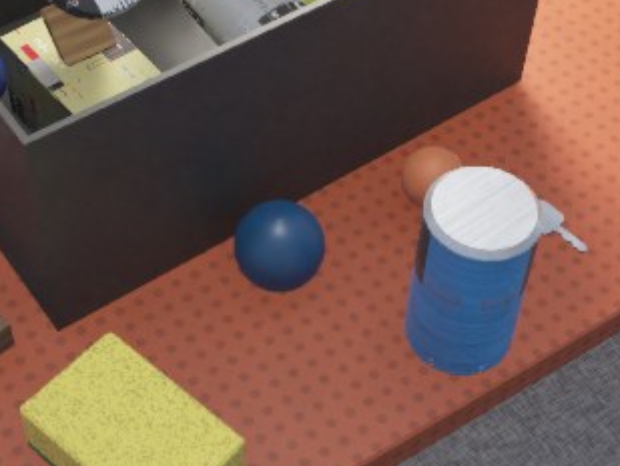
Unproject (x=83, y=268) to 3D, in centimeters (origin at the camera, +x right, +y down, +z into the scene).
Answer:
(-13.3, 2.0, 78.0)

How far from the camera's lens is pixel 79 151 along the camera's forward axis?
70.5 centimetres

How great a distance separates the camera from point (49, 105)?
845 millimetres

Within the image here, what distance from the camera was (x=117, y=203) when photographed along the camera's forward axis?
0.76 m

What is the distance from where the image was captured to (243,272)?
810mm

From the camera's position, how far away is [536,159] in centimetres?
91.0

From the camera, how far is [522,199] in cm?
72.8

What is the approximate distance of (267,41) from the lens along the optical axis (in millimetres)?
741

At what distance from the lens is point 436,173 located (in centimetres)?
84.6

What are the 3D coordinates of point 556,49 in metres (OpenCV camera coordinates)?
(0.184, -0.136, 0.979)

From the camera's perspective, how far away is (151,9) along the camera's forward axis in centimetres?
98.4
